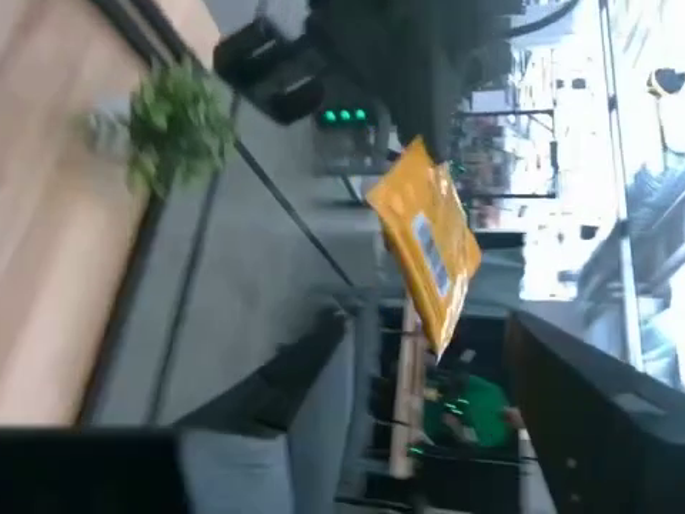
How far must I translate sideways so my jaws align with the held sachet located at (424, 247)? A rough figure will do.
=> 8 mm right, approximately.
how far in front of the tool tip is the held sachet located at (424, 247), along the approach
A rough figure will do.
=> The held sachet located at (424, 247): 69 mm.
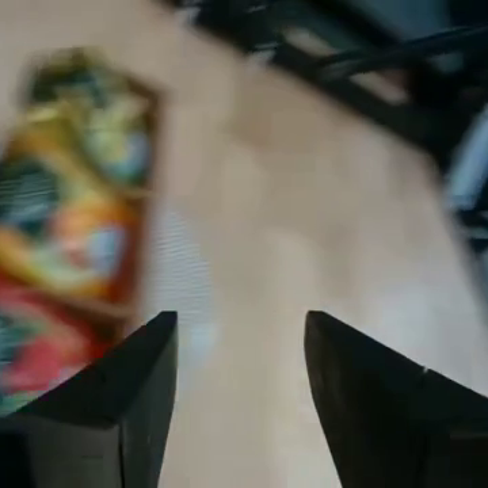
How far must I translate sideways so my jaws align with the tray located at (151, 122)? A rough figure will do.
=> 39 mm left, approximately.
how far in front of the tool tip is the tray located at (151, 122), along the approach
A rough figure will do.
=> The tray located at (151, 122): 200 mm.
